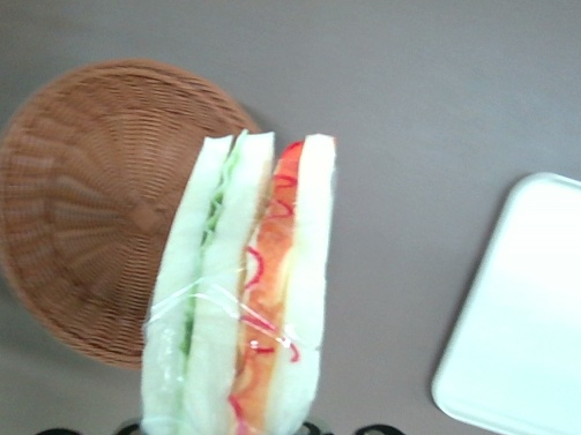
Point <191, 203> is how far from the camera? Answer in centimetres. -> about 14.4 centimetres
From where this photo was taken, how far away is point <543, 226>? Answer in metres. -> about 0.438 metres
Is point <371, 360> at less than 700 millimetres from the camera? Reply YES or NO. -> YES
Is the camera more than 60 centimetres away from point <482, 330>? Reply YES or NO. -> NO
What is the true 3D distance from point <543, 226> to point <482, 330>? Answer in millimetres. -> about 119 millimetres
